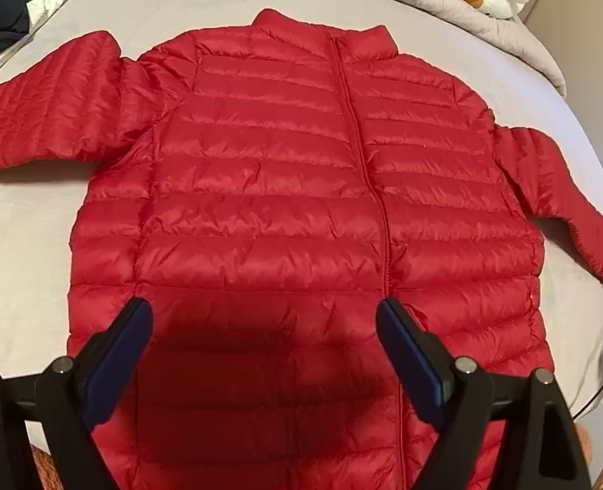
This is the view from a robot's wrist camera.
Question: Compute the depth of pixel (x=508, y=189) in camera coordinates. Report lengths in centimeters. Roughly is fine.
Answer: 27 cm

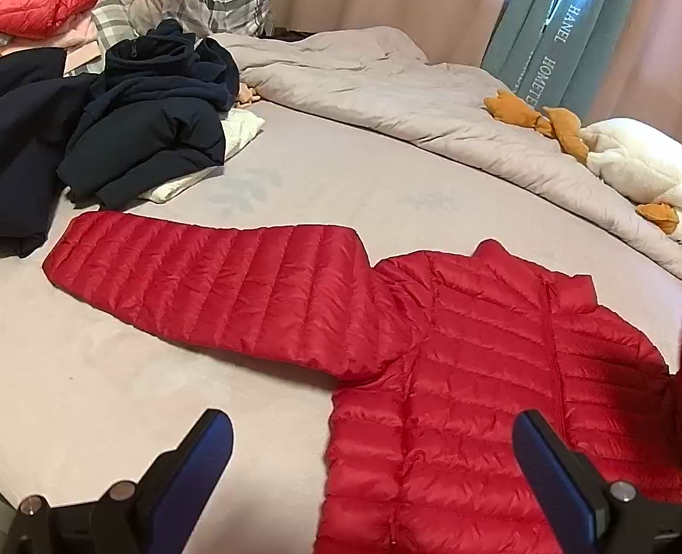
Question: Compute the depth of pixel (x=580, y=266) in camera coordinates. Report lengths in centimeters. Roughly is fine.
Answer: 55 cm

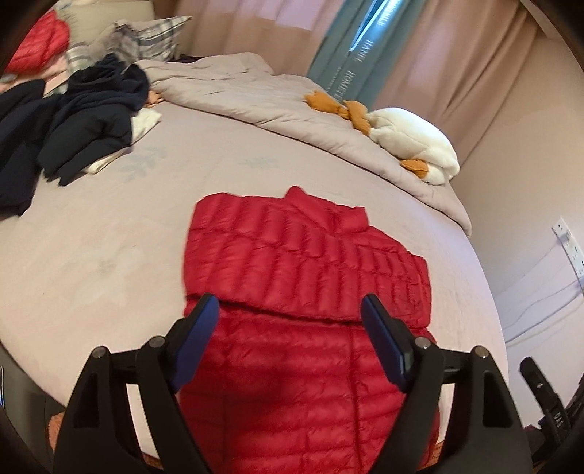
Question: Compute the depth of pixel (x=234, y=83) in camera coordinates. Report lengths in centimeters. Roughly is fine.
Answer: 76 cm

